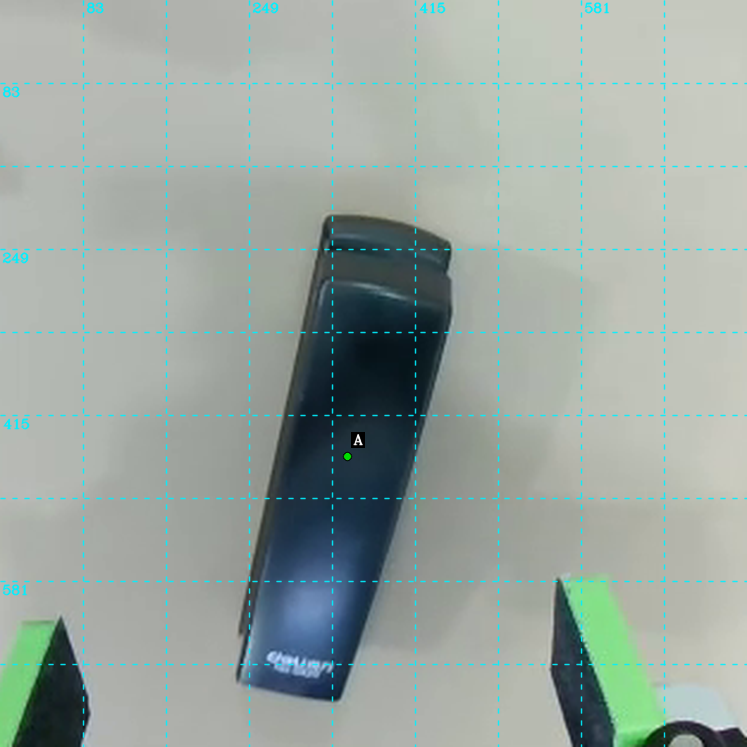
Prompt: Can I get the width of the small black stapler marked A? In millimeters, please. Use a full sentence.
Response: To fit around the small black stapler marked A, the fingers should spread 29 mm.

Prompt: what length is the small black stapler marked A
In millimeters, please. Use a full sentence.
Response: Judging from the image, the small black stapler marked A is about 122 mm long.

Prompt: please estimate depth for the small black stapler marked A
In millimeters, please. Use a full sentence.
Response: The small black stapler marked A sits 182 mm from the camera.

